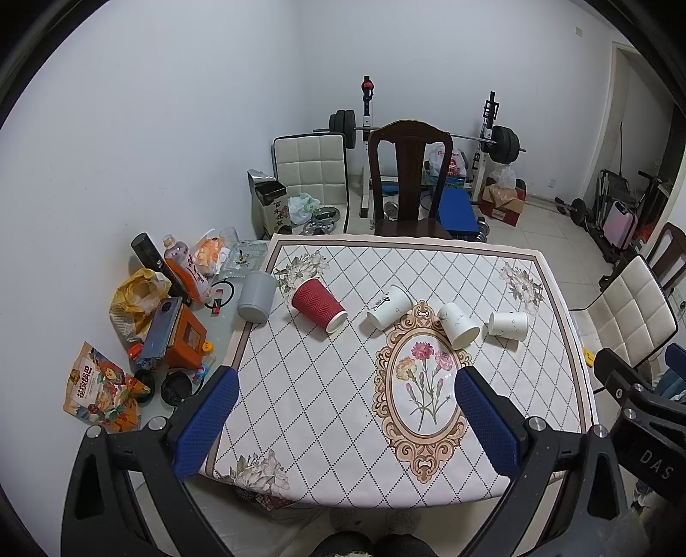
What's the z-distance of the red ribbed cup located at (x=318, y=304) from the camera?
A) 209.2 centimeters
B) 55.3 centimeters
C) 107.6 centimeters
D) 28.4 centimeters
B) 55.3 centimeters
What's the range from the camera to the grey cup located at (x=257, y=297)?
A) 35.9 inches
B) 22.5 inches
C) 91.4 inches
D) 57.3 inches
B) 22.5 inches
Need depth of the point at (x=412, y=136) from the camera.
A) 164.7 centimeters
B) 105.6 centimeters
B) 105.6 centimeters
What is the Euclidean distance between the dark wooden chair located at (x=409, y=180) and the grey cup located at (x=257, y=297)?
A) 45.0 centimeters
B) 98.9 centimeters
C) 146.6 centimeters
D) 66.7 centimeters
B) 98.9 centimeters
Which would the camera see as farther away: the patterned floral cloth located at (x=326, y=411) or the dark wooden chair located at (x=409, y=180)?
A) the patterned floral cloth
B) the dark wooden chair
B) the dark wooden chair
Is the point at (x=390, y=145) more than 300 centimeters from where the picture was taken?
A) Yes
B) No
B) No
